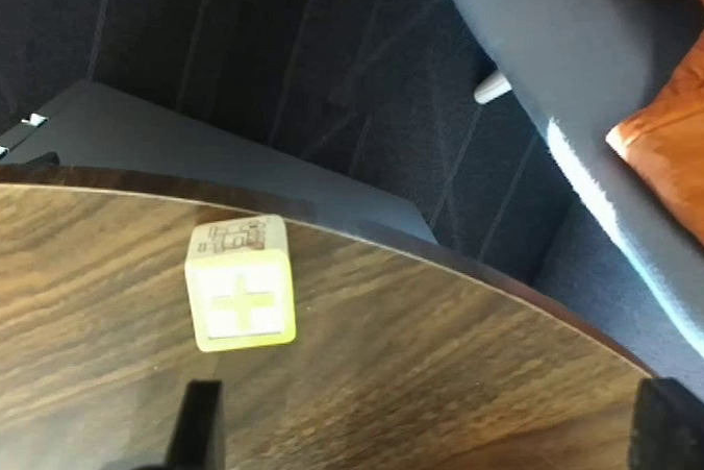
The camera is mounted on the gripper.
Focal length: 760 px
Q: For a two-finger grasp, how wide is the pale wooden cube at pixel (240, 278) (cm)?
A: about 3.0 cm
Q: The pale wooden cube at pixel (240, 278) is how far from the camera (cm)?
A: about 21.9 cm
